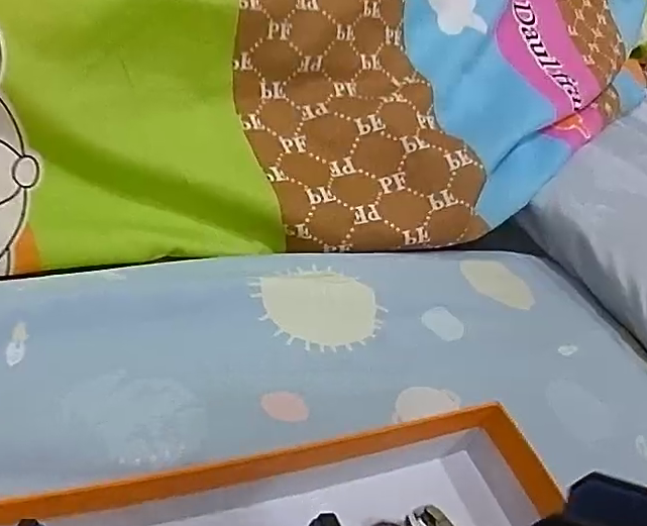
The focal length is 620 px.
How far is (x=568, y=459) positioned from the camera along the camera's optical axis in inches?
10.92

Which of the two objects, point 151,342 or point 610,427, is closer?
point 151,342

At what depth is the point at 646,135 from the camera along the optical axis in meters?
0.687

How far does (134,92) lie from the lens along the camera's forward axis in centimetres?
32.5

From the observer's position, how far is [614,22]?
64.0cm

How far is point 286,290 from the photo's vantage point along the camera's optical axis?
304mm

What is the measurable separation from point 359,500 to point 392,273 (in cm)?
15.6

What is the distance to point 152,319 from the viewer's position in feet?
0.863

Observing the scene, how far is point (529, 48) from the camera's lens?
0.542m

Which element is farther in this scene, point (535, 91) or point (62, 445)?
point (535, 91)

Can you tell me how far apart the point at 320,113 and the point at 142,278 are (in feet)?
0.570

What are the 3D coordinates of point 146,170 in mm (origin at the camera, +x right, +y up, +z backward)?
(-95, 53, -330)

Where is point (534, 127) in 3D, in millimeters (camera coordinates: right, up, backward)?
(171, 110, -469)

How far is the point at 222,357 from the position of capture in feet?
0.855

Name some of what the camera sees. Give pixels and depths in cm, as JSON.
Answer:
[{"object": "striped cartoon quilt", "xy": [75, 15], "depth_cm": 29.6}, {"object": "orange-rimmed tray", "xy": [226, 474], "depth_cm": 18.7}]

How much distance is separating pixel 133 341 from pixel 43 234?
93 millimetres

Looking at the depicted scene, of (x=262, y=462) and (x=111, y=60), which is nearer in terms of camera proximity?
(x=262, y=462)

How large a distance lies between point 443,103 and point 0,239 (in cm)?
30.4
